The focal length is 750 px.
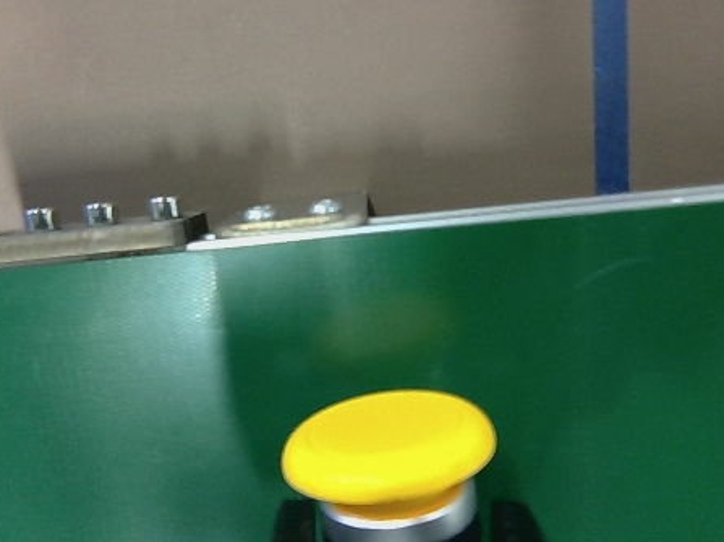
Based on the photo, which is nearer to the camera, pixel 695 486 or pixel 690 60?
pixel 695 486

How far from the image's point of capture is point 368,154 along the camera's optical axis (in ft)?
0.743

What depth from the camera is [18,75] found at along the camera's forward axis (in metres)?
0.224

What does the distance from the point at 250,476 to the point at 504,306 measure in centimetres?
7.0

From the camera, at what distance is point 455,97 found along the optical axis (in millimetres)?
223

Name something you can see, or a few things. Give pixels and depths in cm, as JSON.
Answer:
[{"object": "green belt", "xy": [643, 369], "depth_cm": 16.8}]

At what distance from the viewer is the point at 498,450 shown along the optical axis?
17.2cm

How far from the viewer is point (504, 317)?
16.6 centimetres

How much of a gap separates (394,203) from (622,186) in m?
0.069

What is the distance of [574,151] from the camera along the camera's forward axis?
8.85 inches

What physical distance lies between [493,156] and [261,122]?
0.230 feet

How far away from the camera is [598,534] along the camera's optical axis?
0.573 ft

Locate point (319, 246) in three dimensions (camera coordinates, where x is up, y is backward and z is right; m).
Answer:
(0.005, -0.163, -0.009)

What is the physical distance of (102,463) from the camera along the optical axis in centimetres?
17.4

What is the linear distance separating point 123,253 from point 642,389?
0.391ft

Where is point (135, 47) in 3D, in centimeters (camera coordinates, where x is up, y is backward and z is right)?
(6.6, -22.2, -6.7)

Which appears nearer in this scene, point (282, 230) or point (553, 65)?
point (282, 230)
